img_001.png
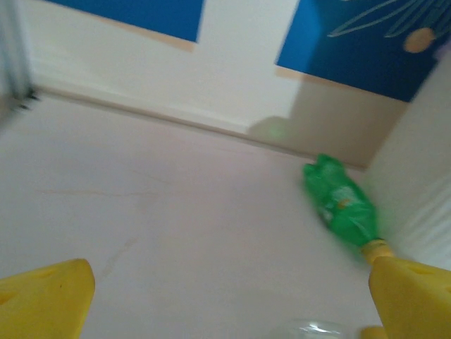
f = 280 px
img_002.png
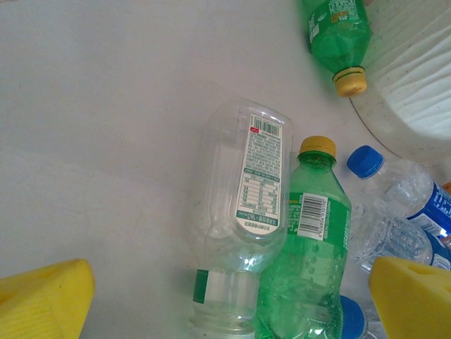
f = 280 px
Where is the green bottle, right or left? right
